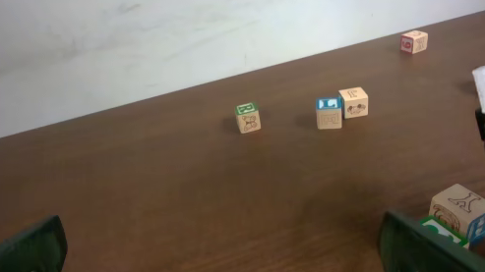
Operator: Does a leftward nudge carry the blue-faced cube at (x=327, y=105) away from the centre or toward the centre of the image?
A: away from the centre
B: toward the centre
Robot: B
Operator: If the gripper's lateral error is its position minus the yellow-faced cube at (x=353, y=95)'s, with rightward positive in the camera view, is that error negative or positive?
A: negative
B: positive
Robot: A
